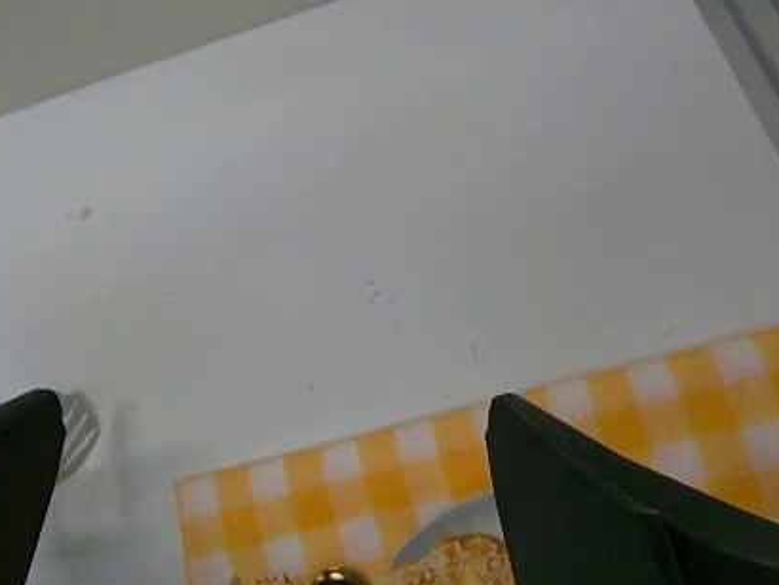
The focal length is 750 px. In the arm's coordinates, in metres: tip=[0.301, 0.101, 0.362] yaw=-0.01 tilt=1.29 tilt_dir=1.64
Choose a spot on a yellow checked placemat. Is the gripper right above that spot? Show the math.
Yellow checked placemat: pixel (770, 422)
Going straight down, the gripper lands at: (435, 543)
Offset right in the picture ≈ 0.187 m
Offset up in the picture ≈ 0.072 m
Picture right, in the arm's axes = (cos(yaw), sin(yaw)) = (cos(-0.01), sin(-0.01)) = (1.000, -0.010)
Picture up, in the arm's axes = (-sin(yaw), cos(yaw)) = (0.010, 1.000)
Move = offset right × picture right + offset up × picture up = 0.187 × (1.000, -0.010) + 0.072 × (0.010, 1.000) = (0.188, 0.070) m
Goal = tip + move = (0.301, 0.101) + (0.188, 0.070) = (0.489, 0.171) m
Distance to move = √(0.188² + 0.070²) = 0.201 m
Lined up (within 0.02 m)? 0.201 ≥ 0.02, so no
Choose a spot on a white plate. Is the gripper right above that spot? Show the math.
White plate: pixel (475, 517)
Going straight down, the gripper lands at: (435, 543)
Offset right in the picture ≈ 0.016 m
Offset up in the picture ≈ 0.021 m
Picture right, in the arm's axes = (cos(yaw), sin(yaw)) = (cos(-0.01), sin(-0.01)) = (1.000, -0.010)
Picture up, in the arm's axes = (-sin(yaw), cos(yaw)) = (0.010, 1.000)
Move = offset right × picture right + offset up × picture up = 0.016 × (1.000, -0.010) + 0.021 × (0.010, 1.000) = (0.016, 0.021) m
Goal = tip + move = (0.301, 0.101) + (0.016, 0.021) = (0.317, 0.122) m
Distance to move = √(0.016² + 0.021²) = 0.026 m
Lined up (within 0.02 m)? 0.026 ≥ 0.02, so no
